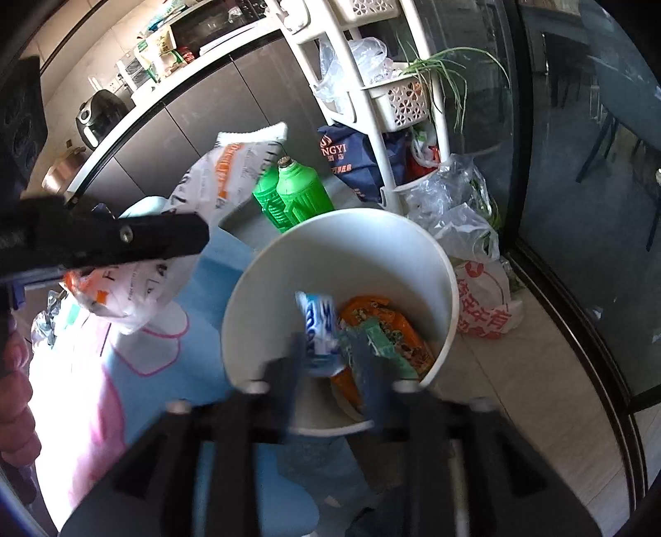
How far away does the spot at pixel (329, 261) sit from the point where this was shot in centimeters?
28.4
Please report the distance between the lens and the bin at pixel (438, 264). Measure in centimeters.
18.0
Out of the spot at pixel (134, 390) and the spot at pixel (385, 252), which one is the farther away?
spot at pixel (385, 252)
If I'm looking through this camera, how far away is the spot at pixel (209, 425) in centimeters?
6.4
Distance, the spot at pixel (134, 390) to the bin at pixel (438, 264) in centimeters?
22.6
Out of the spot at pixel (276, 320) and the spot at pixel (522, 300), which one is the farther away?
spot at pixel (522, 300)
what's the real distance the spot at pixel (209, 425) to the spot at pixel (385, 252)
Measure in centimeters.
22.2
